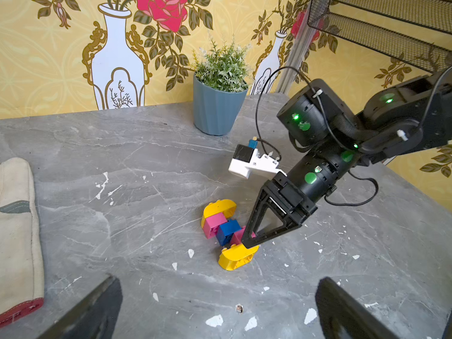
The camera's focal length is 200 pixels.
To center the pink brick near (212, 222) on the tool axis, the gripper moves 0.005m to the left and 0.119m down.
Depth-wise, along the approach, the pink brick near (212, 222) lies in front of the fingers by 0.189m.
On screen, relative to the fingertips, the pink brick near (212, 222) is higher.
